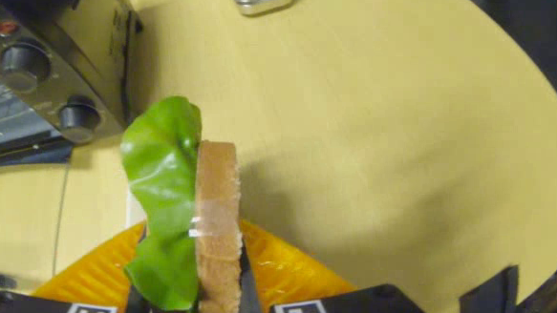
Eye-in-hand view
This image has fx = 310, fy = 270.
### depth of the spot at pixel (28, 16)
Roughly is fine.
Approximately 5 inches.

### the depth at the spot at pixel (66, 261)? Roughly is fine.
Approximately 8 inches.

### How far is it from the spot at pixel (407, 146) over to the spot at pixel (28, 16)? Roughly is fine.
Approximately 12 inches.

### Estimate the distance that separates the spot at pixel (322, 24) and the spot at pixel (24, 83). Roughly is fine.
Approximately 12 inches.

### How far is the spot at pixel (438, 209) from the spot at pixel (199, 84)? Roughly is fine.
Approximately 10 inches.

